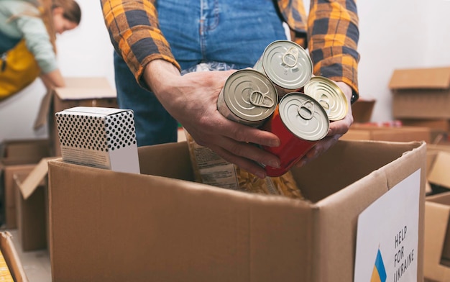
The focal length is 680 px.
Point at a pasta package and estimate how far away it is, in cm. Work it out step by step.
Position in the image: (235, 174)
Opposite edges: (190, 158), (302, 197)
Apparent size = √((302 - 190)² + (197 - 158)²) = 119 px
True size ≈ 20.0 cm
Distance from the camera = focal length × true size / apparent size = 680 × 20.0 / 119 = 114.3 cm
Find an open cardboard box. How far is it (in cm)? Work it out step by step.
Position in the image: (72, 99)
Opposite edges: (35, 128), (107, 80)
Apparent size = √((107 - 35)² + (128 - 80)²) = 87 px
True size ≈ 26.8 cm
Distance from the camera = focal length × true size / apparent size = 680 × 26.8 / 87 = 209.5 cm
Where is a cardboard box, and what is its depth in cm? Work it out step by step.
Position in the image: (387, 133)
Opposite edges: (343, 134), (430, 134)
Apparent size = 430 - 343 = 87 px
True size ≈ 28.6 cm
Distance from the camera = focal length × true size / apparent size = 680 × 28.6 / 87 = 223.5 cm
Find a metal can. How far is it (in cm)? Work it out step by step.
Position in the image: (295, 129)
Opposite edges: (274, 175), (310, 96)
Apparent size = √((310 - 274)² + (175 - 96)²) = 87 px
True size ≈ 12.5 cm
Distance from the camera = focal length × true size / apparent size = 680 × 12.5 / 87 = 97.7 cm
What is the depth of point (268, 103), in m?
0.983
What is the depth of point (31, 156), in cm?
226.4
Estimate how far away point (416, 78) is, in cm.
291.5
